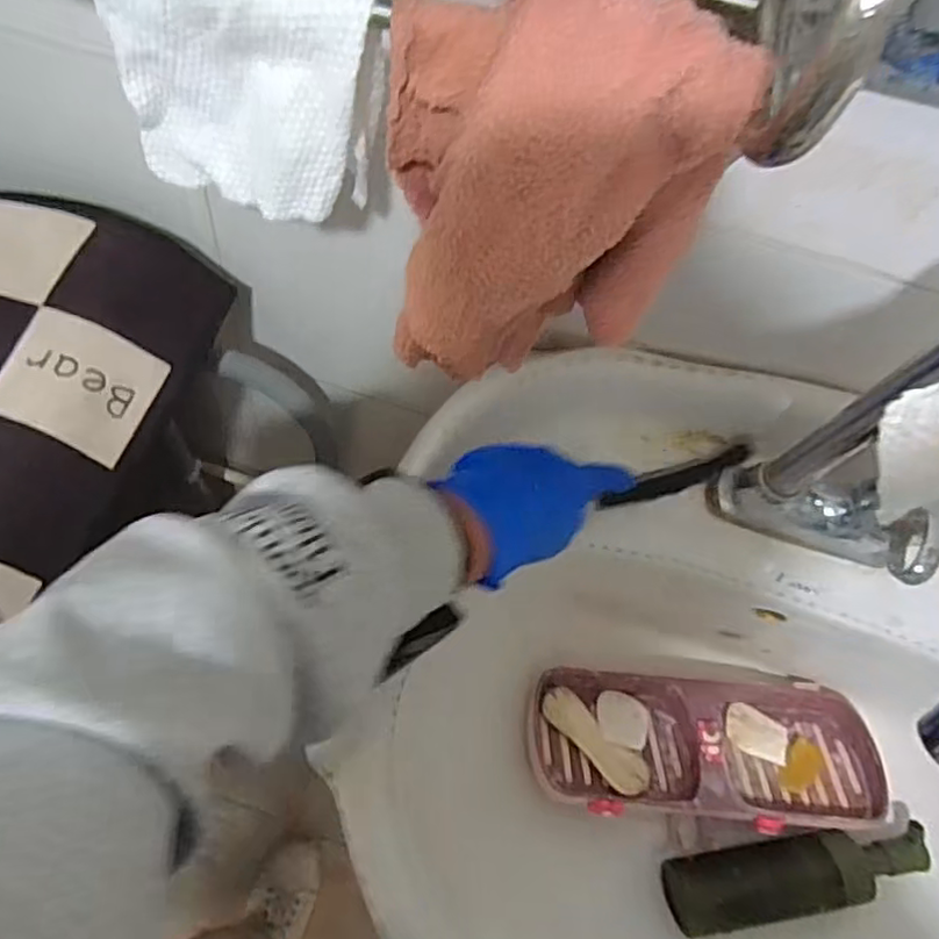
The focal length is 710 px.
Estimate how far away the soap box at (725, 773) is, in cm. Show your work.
Edge pixels: (526, 744), (883, 762)
Physical size ≈ 27.1 cm
Apparent size = sqrt((883 - 526)^2 + (762 - 744)^2) = 357 px
Depth = focal length * physical size / apparent size = 710 * 27.1 / 357 = 53.9 cm
